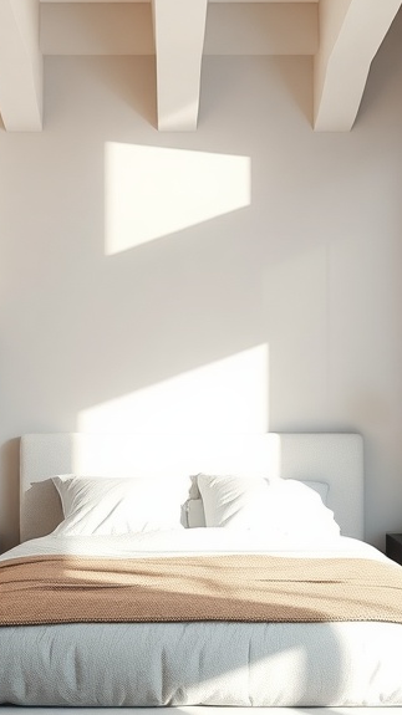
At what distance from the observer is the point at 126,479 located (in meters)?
4.73

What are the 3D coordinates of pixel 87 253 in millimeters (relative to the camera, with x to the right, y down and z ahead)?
(-565, -522, 5045)

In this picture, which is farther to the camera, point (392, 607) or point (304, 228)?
point (304, 228)

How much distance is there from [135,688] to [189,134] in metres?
3.04

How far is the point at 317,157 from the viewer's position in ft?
16.6

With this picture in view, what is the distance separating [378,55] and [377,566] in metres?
2.69

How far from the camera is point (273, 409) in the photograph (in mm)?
5048

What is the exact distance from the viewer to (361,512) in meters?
4.95

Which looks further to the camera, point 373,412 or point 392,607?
point 373,412

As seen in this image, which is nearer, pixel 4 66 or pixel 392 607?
pixel 392 607

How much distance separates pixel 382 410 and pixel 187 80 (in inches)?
73.4

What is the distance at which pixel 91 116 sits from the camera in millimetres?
5046

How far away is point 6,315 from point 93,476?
0.92 metres

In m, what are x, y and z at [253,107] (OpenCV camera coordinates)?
(0.26, -1.26, 5.06)

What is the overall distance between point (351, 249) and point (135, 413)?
4.43ft

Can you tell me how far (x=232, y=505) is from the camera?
4.51 metres

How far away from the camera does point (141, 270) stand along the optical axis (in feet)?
16.5

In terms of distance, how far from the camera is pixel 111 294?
5038 millimetres

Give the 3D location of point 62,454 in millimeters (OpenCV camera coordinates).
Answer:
(-666, 466, 4912)

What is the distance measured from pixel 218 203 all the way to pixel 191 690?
2.82 meters

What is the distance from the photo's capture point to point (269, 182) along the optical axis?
5.07 meters
